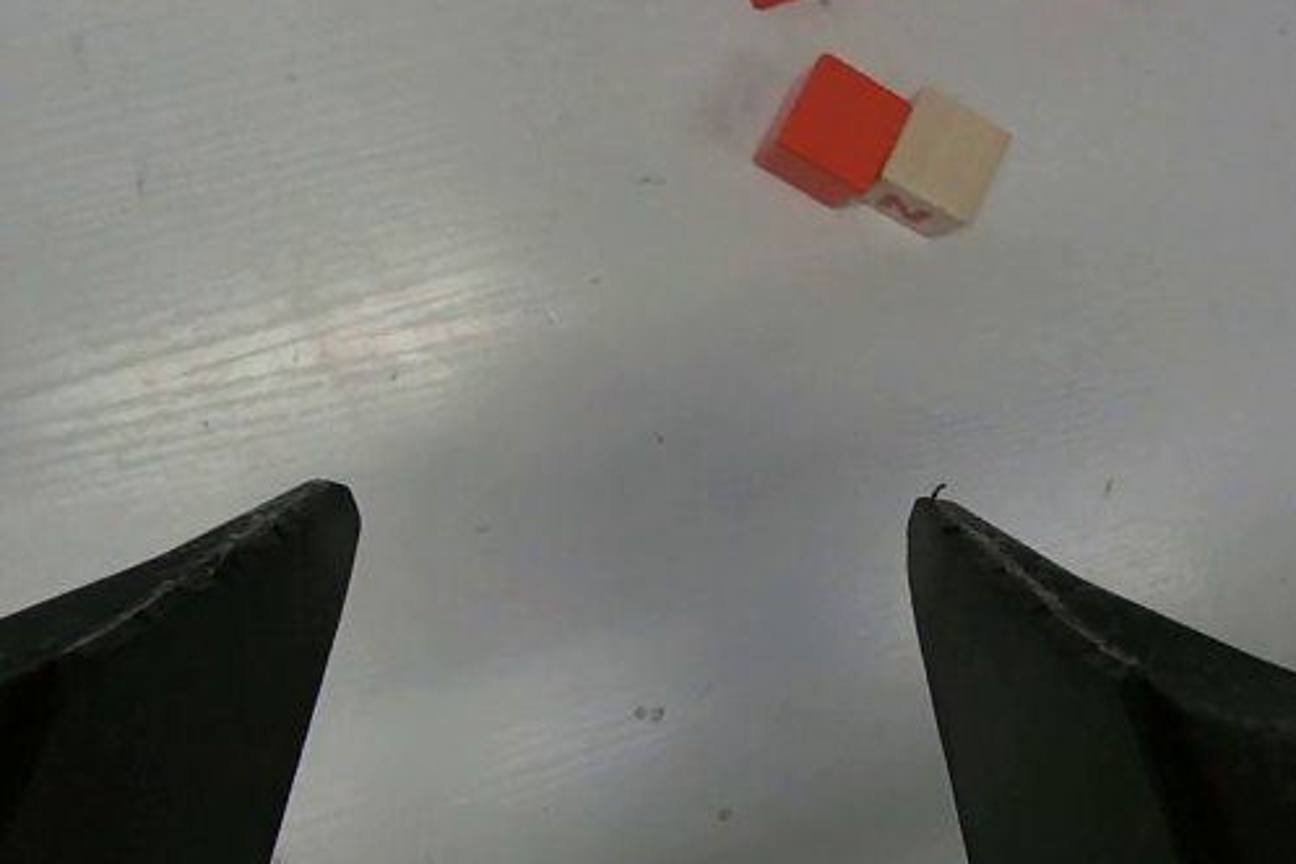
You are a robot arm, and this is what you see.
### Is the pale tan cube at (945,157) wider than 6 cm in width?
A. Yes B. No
B. No

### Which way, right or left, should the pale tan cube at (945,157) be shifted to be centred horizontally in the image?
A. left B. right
A. left

